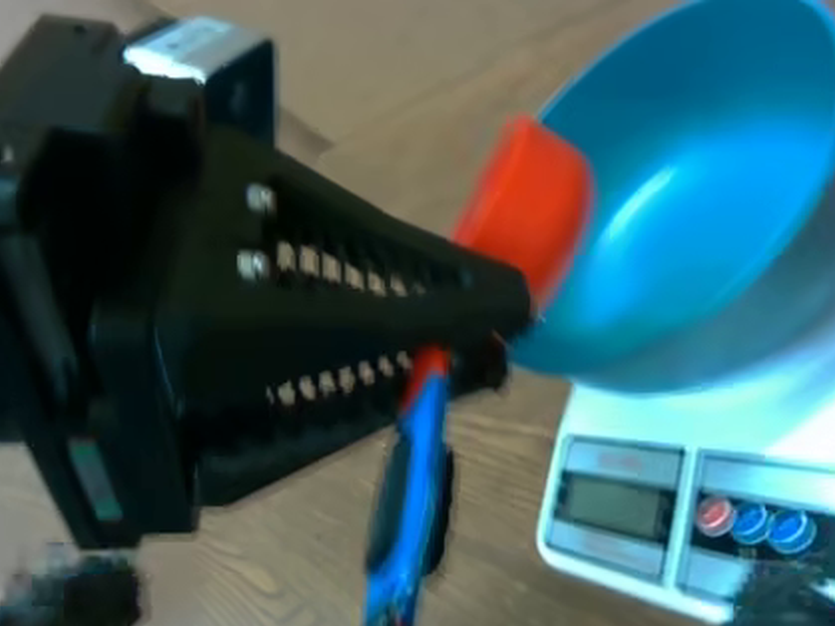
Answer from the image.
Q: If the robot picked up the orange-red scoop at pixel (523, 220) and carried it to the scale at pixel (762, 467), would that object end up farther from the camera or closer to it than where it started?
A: farther
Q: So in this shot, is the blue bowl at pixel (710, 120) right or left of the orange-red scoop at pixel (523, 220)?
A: right
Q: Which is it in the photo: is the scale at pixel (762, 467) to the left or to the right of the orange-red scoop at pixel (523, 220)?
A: right
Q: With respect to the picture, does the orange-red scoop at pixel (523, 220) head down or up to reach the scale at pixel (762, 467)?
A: down
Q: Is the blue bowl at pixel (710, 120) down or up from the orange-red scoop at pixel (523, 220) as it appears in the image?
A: up
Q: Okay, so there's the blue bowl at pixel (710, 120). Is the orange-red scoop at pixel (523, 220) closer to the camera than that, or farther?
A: closer
